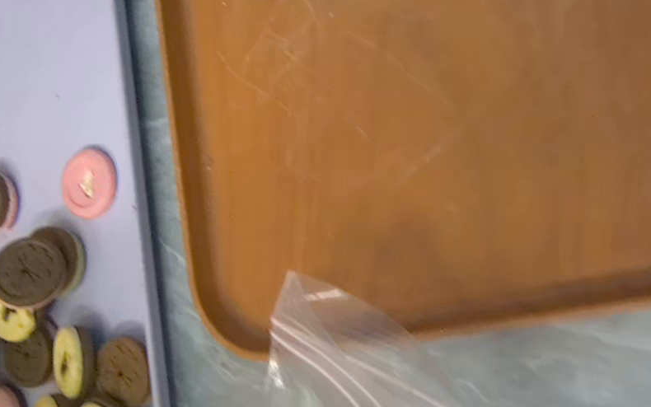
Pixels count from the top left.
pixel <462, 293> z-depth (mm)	196
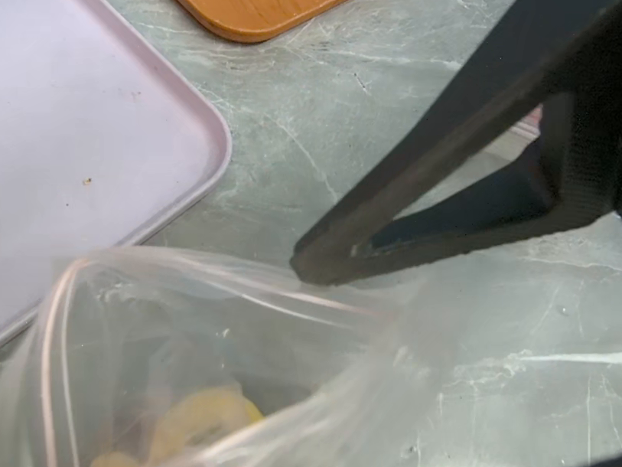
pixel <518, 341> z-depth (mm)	271
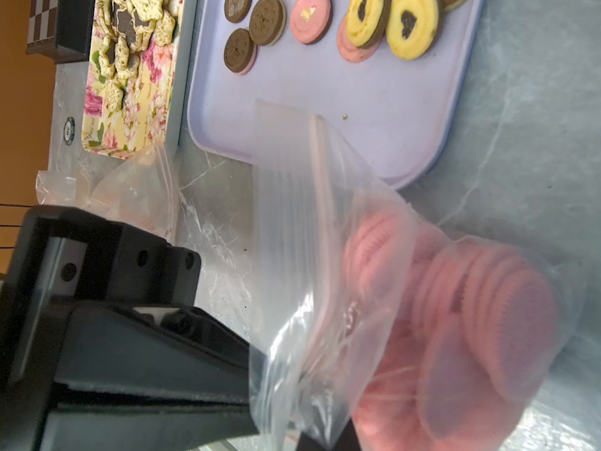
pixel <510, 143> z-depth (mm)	140
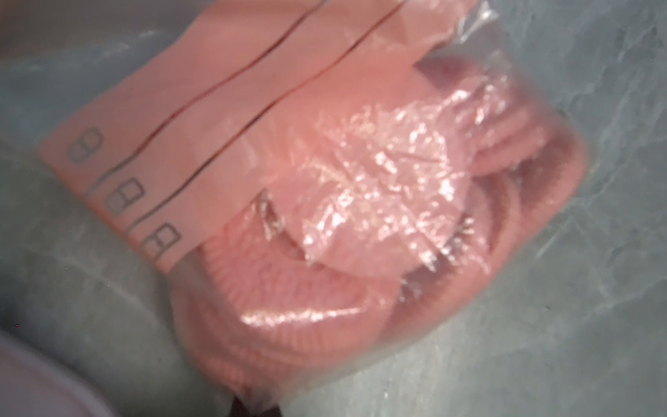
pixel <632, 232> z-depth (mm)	146
